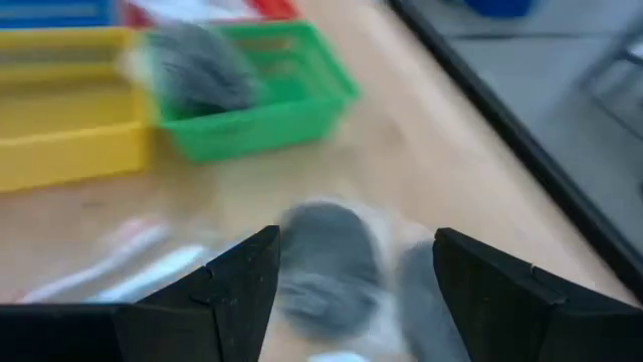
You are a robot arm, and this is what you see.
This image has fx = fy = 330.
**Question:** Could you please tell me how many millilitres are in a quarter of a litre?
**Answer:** 250 millilitres

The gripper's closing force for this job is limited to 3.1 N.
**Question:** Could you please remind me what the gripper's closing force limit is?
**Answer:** The closing force limit is 3.1 N.

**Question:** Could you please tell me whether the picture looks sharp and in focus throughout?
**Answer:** No, most of the picture is blurry.

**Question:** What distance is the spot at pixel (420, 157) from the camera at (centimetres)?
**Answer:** Looks like 31.2cm.

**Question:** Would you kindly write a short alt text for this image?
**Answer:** A blurry view past black gripper fingers of a tabletop with colourful bins and dark grey items.

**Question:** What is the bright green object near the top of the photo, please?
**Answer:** An open plastic bin

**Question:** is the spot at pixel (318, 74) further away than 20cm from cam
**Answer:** Yes

